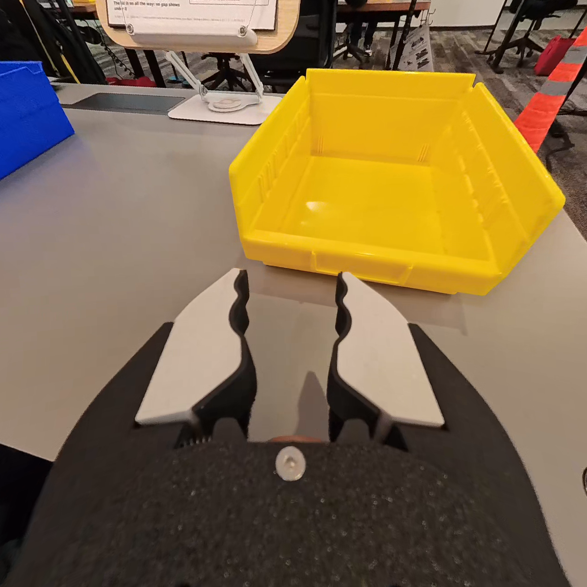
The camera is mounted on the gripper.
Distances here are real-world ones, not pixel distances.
The estimated distance from pixel x=537, y=476 to pixel x=191, y=40 is 649mm.
Out of pixel x=191, y=40 and pixel x=328, y=223, closest to the camera is pixel x=328, y=223.
distance from pixel x=481, y=62 to pixel x=328, y=223 is roughly 4800mm
The scene depth at pixel x=481, y=62 is 3222mm.
